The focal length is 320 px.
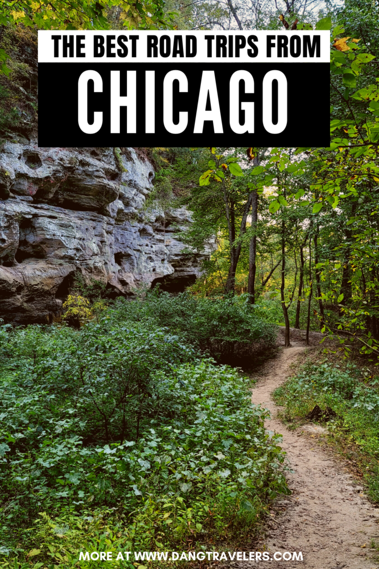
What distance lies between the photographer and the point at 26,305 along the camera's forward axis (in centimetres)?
1329

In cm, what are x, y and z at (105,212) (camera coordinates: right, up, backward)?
(-454, 387, -1722)

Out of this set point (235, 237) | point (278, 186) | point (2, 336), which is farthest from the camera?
point (235, 237)

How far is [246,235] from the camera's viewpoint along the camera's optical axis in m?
14.6

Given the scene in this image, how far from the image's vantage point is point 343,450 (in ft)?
20.2

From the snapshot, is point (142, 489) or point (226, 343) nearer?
point (142, 489)

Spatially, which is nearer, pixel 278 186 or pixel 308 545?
pixel 278 186

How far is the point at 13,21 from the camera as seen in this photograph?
3824mm

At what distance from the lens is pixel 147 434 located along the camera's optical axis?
180 inches

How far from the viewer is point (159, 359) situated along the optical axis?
5.54 m

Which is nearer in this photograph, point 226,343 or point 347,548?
point 347,548

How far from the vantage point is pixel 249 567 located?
3172 millimetres

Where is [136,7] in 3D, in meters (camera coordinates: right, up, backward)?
(-0.51, 2.67, -3.09)

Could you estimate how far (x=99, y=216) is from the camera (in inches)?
661

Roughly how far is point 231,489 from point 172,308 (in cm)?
903

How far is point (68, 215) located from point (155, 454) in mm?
13641

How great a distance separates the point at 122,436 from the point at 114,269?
45.2 feet

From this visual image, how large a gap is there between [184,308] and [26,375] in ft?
25.7

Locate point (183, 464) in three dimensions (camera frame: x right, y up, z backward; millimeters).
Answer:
(-67, -2178, -3871)

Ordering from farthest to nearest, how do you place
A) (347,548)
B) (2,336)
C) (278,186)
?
(2,336)
(347,548)
(278,186)

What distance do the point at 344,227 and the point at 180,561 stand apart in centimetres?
894

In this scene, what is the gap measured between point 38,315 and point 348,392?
11978 millimetres

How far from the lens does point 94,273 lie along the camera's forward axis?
630 inches
